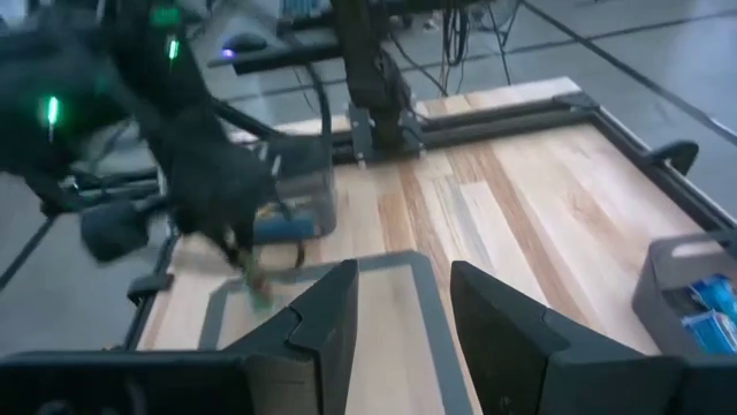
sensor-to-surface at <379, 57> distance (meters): 0.55
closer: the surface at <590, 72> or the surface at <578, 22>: surface at <590, 72>
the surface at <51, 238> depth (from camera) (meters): 2.05
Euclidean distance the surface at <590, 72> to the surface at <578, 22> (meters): 1.01
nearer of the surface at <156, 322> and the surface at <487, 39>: surface at <156, 322>
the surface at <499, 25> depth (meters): 3.34
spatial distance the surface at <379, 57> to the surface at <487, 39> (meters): 3.20
